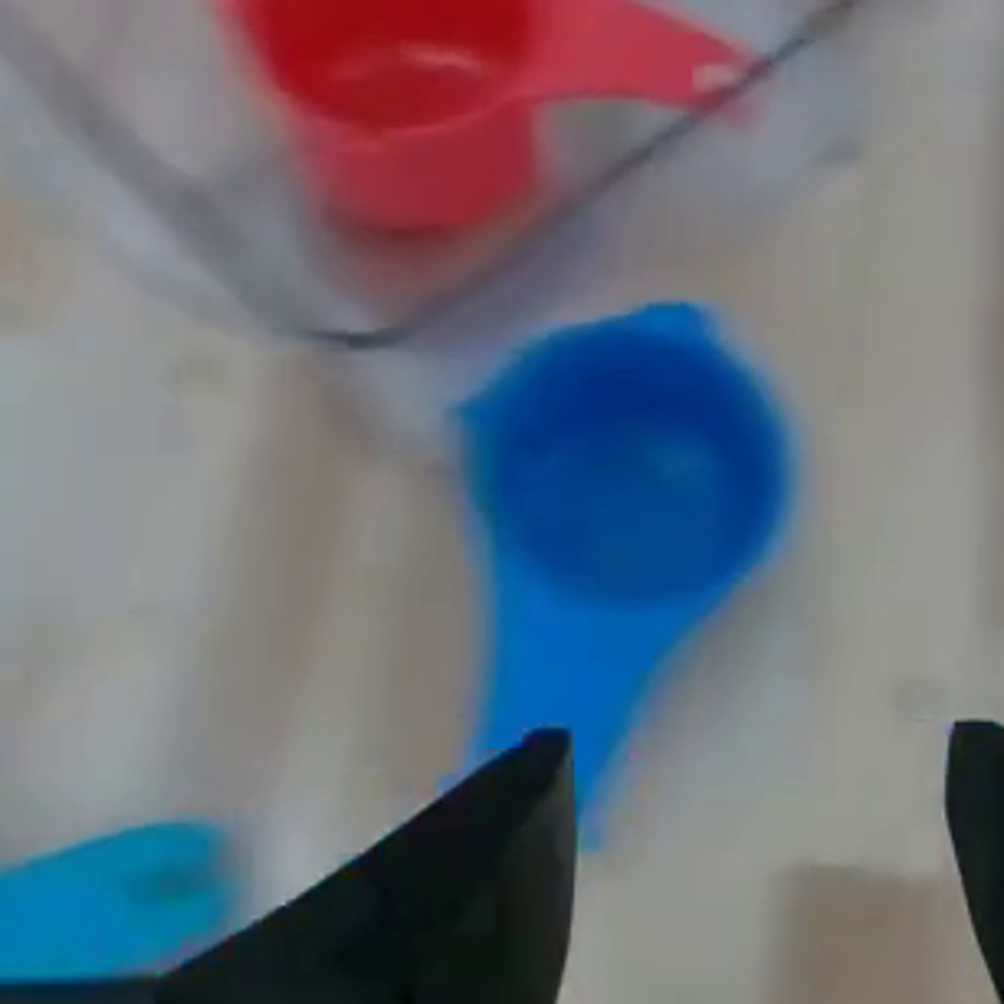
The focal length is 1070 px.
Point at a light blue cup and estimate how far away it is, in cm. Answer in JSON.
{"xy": [628, 441], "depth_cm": 31.5}
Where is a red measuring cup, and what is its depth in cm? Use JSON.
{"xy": [415, 70], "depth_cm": 33.6}
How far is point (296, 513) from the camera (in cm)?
30.7
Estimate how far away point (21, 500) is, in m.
0.302
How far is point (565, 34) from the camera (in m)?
0.288
